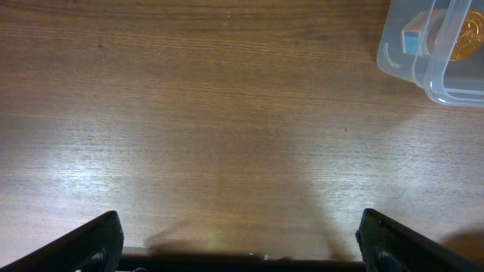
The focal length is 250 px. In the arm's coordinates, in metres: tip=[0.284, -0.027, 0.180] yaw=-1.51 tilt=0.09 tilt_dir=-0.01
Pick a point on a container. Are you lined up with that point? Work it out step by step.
Container: at (431, 54)
Going straight down, the gripper lands at: (241, 105)
Offset right in the image ≈ 0.128 m
Offset up in the image ≈ 0.060 m
Image right, in the arm's axes = (cos(yaw), sin(yaw)) = (cos(-1.51), sin(-1.51)) = (0.061, -0.998)
Image up, in the arm's axes = (-sin(yaw), cos(yaw)) = (0.998, 0.061)
Move = offset right × image right + offset up × image up = 0.128 × (0.061, -0.998) + 0.060 × (0.998, 0.061) = (0.068, -0.124) m
Goal = tip + move = (0.284, -0.027) + (0.068, -0.124) = (0.352, -0.151) m
Distance to move = √(0.068² + (-0.124)²) = 0.141 m
Lined up (within 0.02 m)? 0.141 ≥ 0.02, so no
